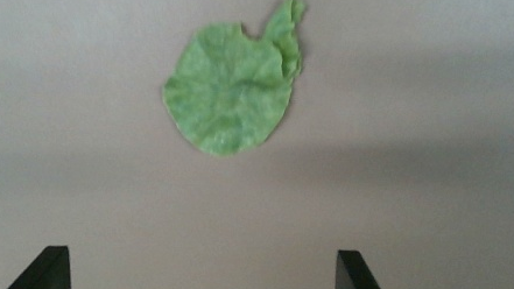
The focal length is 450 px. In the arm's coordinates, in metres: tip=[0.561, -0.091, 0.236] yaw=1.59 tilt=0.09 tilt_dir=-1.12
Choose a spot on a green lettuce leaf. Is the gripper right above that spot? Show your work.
Green lettuce leaf: pixel (226, 93)
Spot straight below the gripper: (243, 138)
Offset right in the image: about -0.014 m
Offset up in the image: about 0.039 m
Image right, in the arm's axes = (cos(yaw), sin(yaw)) = (cos(1.59), sin(1.59)) = (-0.019, 1.000)
Image up, in the arm's axes = (-sin(yaw), cos(yaw)) = (-1.000, -0.019)
Move = offset right * image right + offset up * image up = -0.014 * (-0.019, 1.000) + 0.039 * (-1.000, -0.019) = (-0.039, -0.015) m
Target = tip + move = (0.561, -0.091) + (-0.039, -0.015) = (0.522, -0.106) m
Length of the move = sqrt((-0.039)^2 + (-0.015)^2) = 0.042 m
Lined up (within 0.02 m)? 0.042 >= 0.02, so no
